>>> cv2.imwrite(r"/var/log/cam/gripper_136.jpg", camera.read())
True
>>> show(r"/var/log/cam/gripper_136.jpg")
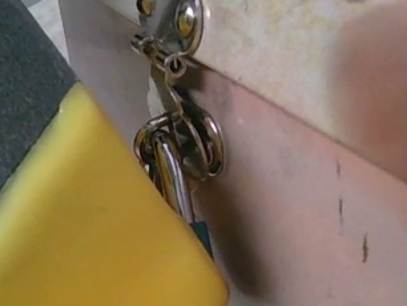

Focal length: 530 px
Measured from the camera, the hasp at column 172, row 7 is 0.079m away.
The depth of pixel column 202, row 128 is 0.085m.
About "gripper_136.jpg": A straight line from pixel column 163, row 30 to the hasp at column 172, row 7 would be 0.004m long.
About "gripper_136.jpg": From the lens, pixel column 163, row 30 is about 0.081m away.
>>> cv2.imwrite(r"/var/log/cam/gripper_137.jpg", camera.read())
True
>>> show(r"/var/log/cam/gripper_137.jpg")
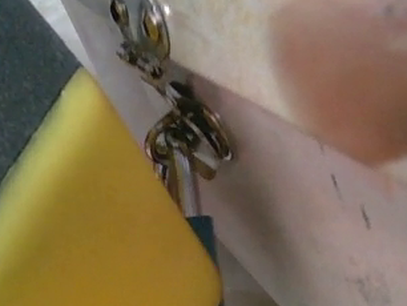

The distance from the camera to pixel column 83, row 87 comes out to 0.062m.
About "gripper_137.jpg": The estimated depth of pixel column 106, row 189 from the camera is 0.063m.
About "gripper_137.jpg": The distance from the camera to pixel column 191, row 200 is 0.094m.
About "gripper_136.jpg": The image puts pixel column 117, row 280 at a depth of 0.064m.
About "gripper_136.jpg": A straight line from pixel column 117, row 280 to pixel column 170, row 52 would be 0.037m long.
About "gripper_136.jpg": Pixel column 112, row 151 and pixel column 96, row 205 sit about 0.007m from each other.
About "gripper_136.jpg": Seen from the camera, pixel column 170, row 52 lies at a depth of 0.082m.
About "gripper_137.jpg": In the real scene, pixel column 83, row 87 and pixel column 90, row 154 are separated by 0.008m, point to point.
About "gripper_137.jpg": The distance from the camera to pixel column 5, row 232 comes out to 0.055m.
